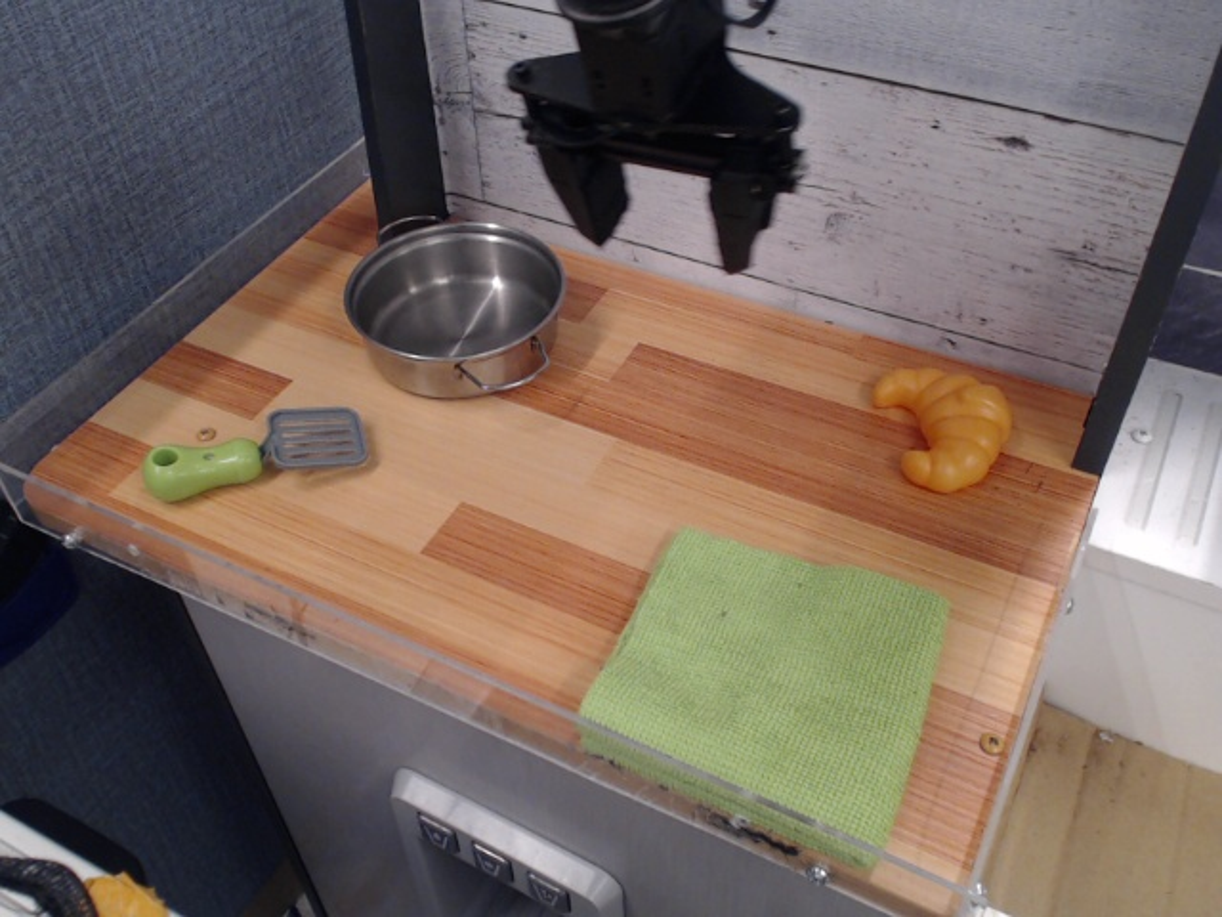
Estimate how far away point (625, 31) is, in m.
0.325
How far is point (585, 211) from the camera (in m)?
0.414
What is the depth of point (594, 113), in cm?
37.1
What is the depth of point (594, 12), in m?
0.325
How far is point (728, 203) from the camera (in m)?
0.374
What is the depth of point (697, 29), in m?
0.357
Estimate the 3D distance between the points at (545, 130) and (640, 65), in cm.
5.8
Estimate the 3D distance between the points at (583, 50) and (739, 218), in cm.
7.3
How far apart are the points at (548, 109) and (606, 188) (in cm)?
4.1
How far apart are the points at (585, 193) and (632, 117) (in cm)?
4.8
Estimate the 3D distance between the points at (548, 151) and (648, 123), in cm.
4.4
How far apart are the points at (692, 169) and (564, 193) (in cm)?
5.1
